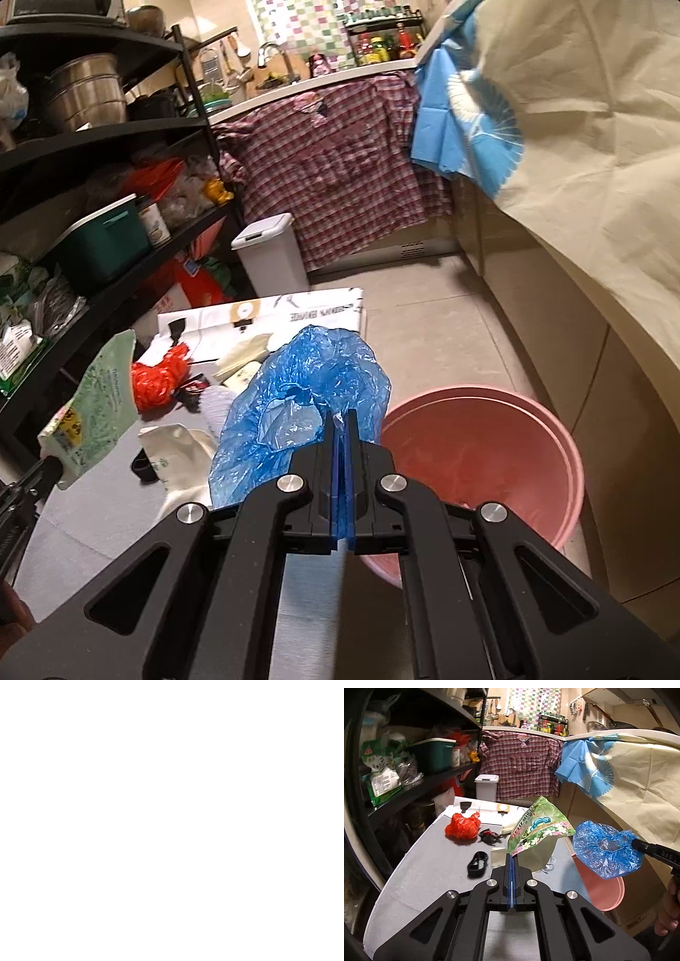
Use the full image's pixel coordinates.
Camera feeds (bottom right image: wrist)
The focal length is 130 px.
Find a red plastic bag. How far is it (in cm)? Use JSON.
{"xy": [462, 827], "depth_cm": 33.2}
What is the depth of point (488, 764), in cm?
112.8
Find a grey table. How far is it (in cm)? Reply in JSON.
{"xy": [432, 866], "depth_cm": 25.7}
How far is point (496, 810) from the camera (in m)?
0.521
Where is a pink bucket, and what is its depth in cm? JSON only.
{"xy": [602, 891], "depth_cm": 36.9}
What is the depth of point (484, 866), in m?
0.272
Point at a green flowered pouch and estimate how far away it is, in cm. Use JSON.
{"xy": [539, 828], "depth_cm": 11.8}
